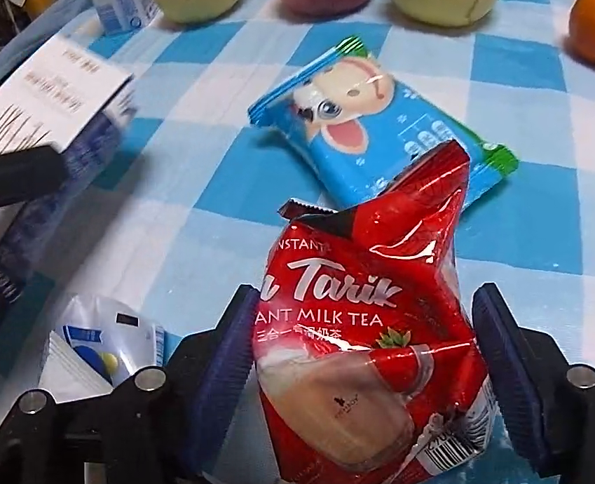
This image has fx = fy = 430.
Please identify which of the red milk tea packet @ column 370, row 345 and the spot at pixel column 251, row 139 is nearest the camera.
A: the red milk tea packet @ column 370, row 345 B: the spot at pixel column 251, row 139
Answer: A
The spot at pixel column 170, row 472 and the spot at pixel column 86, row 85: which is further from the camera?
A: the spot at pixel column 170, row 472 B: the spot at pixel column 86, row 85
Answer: B
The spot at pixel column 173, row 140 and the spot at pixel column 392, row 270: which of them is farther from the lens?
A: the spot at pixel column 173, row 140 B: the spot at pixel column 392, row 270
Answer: A
